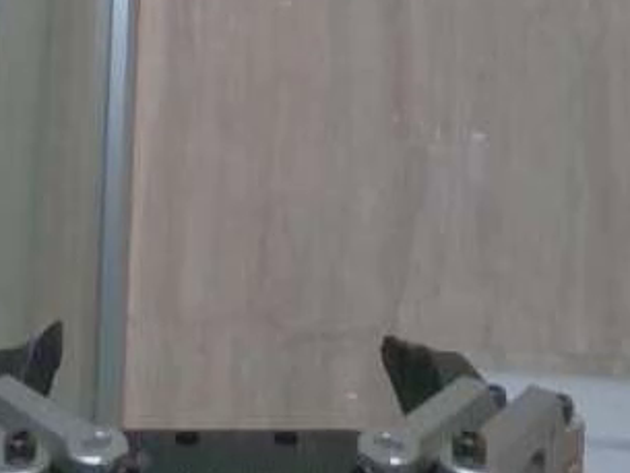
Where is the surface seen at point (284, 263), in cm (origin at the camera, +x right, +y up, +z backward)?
(-4.6, -2.4, -83.3)

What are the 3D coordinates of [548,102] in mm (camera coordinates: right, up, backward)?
(277, 126, -877)

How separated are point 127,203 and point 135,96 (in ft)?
0.35

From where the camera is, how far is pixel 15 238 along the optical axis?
583mm

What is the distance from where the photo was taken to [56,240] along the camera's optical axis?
72.5cm

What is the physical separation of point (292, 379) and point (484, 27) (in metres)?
0.41

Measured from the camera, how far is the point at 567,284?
0.86 metres

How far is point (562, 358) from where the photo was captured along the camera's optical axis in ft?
2.79

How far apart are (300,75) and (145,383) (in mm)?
348

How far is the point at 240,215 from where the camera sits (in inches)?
32.94

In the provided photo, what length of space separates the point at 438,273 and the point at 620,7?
0.34m

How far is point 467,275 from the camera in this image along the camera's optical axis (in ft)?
2.79

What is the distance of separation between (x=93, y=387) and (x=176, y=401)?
0.10 metres

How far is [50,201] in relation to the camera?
70.9cm

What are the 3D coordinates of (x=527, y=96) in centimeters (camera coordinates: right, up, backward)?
(25.3, 13.2, -87.5)

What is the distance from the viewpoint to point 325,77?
0.86m

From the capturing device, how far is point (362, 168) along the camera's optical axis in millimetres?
848

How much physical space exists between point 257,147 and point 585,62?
414mm
